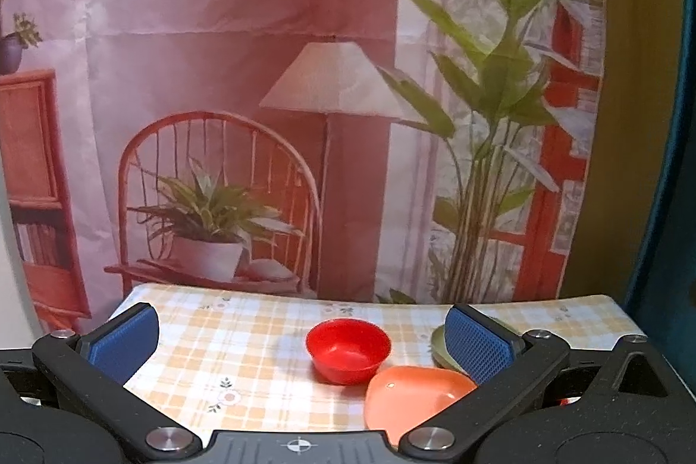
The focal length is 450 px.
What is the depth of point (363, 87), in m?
0.669
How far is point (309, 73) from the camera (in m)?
0.671
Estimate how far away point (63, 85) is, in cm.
72.2
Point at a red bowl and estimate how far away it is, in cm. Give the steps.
Location: (346, 349)
Edge pixels: (308, 351), (389, 351)
Span in pixels = 389 - 308 = 81 px
True span ≈ 10.7 cm
Distance = focal length × true span / span in pixels = 450 × 10.7 / 81 = 59.4 cm
